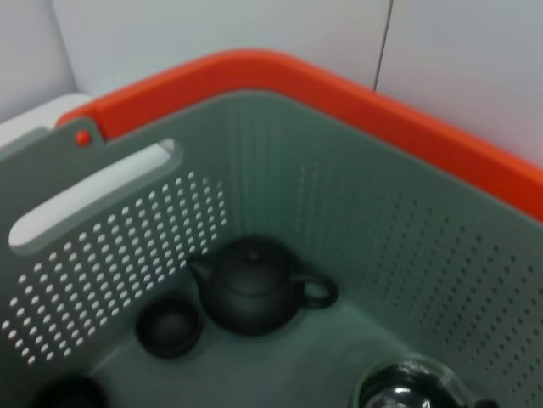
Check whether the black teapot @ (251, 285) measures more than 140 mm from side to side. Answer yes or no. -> No.
